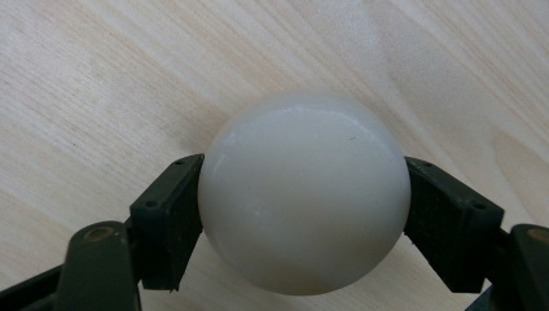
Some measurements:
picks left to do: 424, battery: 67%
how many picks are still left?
424 picks
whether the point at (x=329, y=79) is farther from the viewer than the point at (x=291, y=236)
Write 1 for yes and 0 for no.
1
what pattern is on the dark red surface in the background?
it's pale beige, with wood grain
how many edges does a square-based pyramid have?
eight
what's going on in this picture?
a black two-fingered gripper has a smooth, round, whitish object between its fingers, over a pale wood-grain surface.
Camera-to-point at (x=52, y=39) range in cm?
10.7
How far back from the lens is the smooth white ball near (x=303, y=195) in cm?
7.8
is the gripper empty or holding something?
holding something
